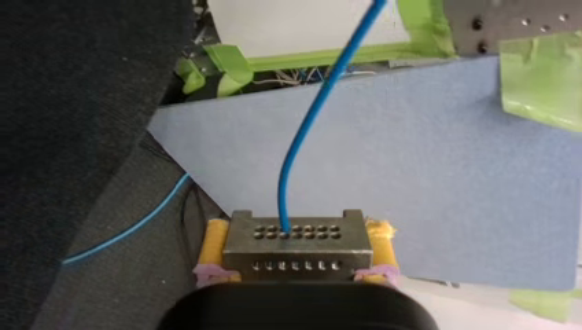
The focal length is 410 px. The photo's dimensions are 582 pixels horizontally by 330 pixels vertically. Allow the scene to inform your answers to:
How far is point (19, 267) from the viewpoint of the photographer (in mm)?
398

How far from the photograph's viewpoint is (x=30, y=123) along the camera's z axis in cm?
38.8

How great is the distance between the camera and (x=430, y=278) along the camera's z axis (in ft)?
2.60

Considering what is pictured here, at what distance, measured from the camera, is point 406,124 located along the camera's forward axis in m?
0.53

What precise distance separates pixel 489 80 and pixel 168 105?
0.47 metres

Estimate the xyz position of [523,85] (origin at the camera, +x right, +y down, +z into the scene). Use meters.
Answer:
(0.239, -0.094, 0.430)

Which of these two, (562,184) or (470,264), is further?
(470,264)

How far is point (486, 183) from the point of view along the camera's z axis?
560mm

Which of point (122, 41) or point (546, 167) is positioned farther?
point (546, 167)

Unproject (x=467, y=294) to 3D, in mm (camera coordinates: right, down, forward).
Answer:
(341, 231, 811)

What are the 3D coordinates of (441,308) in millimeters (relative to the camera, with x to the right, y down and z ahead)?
(312, 277, 871)

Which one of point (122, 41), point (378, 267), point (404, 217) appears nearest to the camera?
point (378, 267)

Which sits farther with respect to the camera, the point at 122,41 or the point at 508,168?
the point at 508,168

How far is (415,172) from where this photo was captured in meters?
0.59

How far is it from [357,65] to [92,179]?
335mm

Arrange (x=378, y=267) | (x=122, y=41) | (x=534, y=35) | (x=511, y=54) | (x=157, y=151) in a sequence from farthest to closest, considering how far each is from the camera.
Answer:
(x=157, y=151)
(x=122, y=41)
(x=511, y=54)
(x=534, y=35)
(x=378, y=267)

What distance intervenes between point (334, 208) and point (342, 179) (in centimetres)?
8.9

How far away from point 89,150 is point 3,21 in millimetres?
138

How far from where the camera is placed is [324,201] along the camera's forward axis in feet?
2.34

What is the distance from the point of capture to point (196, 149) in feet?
2.35

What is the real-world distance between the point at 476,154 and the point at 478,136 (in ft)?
0.10

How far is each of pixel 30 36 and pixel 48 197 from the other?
0.15 m

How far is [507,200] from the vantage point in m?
0.57
